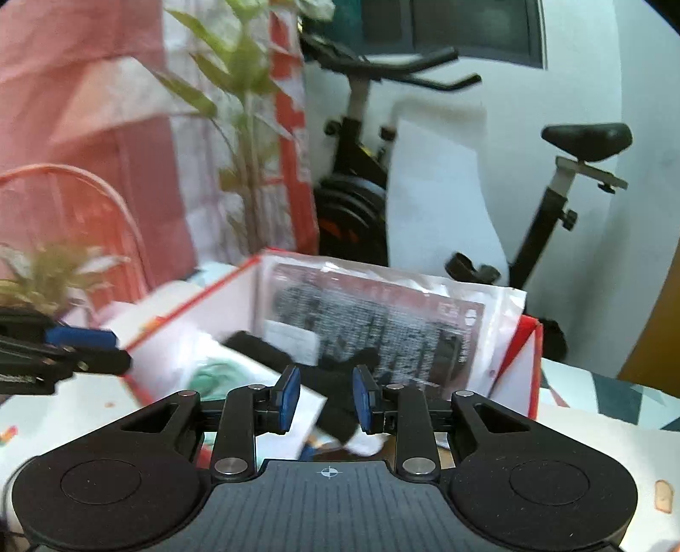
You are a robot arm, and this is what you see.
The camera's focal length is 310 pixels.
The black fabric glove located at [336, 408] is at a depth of 23.4 centimeters.
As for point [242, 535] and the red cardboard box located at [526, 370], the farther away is the red cardboard box located at [526, 370].
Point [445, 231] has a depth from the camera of 83.1 centimeters.
